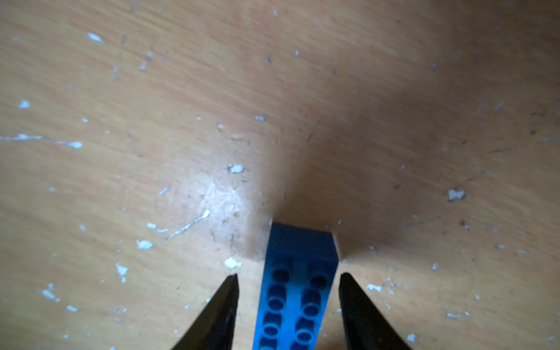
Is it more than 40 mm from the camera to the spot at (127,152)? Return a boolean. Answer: true
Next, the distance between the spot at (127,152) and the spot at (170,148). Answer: 21 mm
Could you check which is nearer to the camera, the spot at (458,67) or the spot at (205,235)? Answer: the spot at (458,67)
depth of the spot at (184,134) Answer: 87 mm
